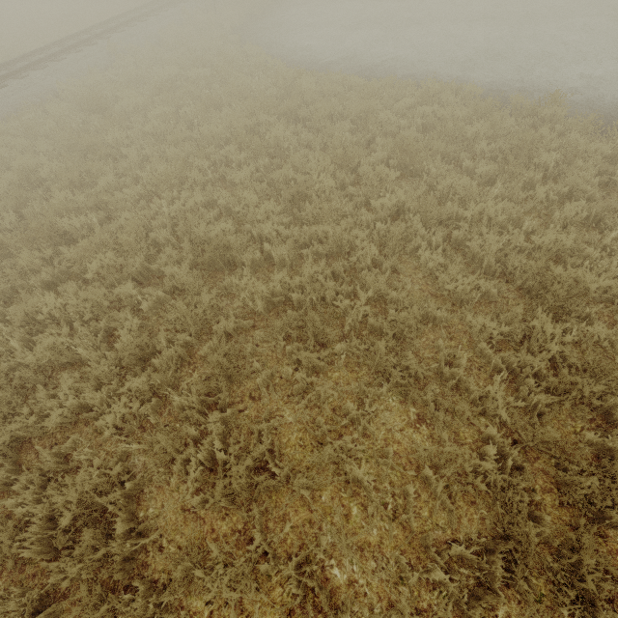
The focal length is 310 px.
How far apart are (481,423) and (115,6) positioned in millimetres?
31133

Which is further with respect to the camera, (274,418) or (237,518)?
(274,418)

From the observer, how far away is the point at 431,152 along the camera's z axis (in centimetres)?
632

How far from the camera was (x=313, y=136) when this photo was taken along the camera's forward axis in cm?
761

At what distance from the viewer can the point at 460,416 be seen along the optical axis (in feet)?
11.9

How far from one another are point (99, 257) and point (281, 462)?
4.40 meters

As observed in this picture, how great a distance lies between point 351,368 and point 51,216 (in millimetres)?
7073

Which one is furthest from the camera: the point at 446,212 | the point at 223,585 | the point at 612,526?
the point at 446,212

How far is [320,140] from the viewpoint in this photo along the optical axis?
743 cm

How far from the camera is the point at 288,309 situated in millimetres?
4754

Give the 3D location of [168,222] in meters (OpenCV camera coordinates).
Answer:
(-2.82, -1.73, 6.19)

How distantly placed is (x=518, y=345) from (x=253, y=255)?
4.15 metres

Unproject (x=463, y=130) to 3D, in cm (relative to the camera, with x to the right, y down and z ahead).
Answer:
(343, -394, 683)

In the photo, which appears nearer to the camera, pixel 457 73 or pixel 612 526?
pixel 612 526

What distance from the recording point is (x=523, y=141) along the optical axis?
618cm

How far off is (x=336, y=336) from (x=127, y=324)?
9.76ft

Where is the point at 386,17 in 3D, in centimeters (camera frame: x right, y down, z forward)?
(382, -1432, 1520)

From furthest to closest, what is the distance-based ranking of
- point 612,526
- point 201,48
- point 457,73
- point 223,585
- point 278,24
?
point 278,24, point 201,48, point 457,73, point 612,526, point 223,585

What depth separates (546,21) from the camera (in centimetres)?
1266

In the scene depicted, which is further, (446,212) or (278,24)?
(278,24)

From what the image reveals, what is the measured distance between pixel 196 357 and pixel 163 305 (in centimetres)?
130

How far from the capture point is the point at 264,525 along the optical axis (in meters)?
3.25

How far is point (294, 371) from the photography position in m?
4.27
